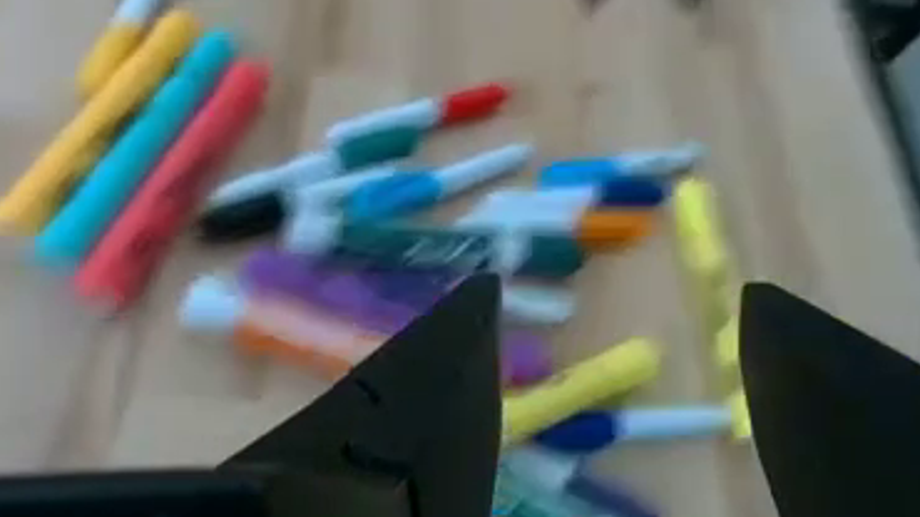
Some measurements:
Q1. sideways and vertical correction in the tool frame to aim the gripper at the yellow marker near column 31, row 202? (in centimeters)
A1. 19.6cm left / 5.0cm down.

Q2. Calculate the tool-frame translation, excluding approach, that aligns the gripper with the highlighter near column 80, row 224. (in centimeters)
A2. 17.9cm left / 5.8cm down.

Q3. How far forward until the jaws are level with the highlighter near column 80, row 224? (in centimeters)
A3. 16.2cm.

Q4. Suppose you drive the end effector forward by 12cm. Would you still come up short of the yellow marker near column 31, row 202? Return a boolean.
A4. True

